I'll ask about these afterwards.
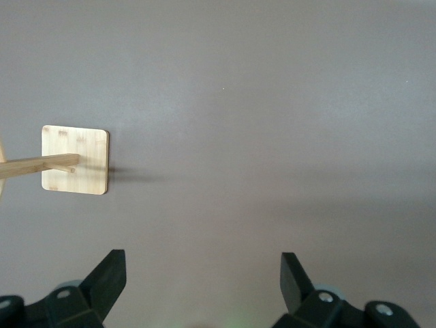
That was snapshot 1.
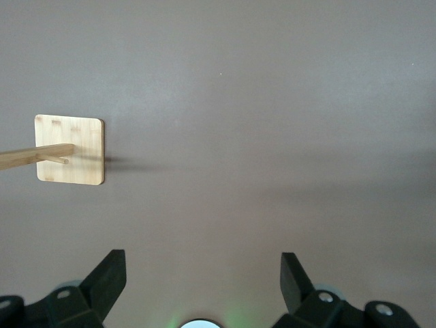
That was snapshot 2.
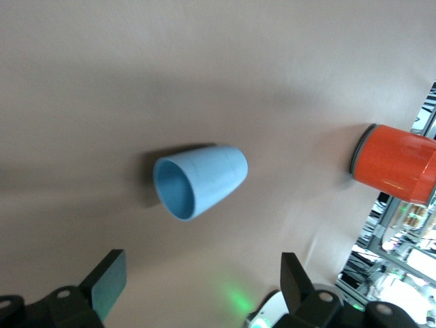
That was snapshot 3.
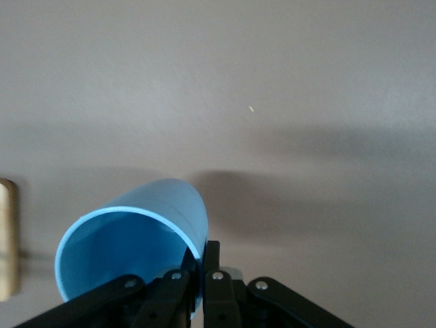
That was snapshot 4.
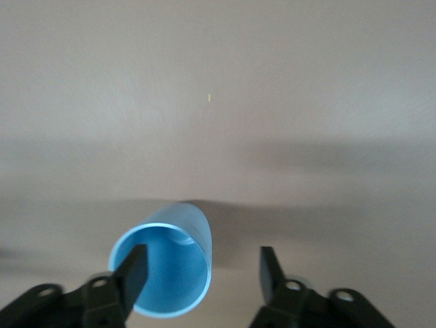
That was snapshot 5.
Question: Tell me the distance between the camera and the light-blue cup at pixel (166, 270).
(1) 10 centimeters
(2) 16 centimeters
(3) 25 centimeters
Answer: (3)

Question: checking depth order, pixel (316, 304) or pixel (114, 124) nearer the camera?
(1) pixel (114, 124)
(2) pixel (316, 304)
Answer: (2)

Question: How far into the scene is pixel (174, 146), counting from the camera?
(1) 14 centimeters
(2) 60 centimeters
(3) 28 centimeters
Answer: (3)

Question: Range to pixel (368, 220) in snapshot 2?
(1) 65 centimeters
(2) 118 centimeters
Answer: (1)

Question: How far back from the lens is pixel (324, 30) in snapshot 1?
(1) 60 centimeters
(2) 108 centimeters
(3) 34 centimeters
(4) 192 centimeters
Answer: (1)

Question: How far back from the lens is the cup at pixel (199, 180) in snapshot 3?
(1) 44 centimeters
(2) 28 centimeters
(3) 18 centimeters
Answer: (2)

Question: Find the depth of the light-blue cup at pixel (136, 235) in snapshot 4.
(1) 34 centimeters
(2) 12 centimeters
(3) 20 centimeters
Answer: (3)

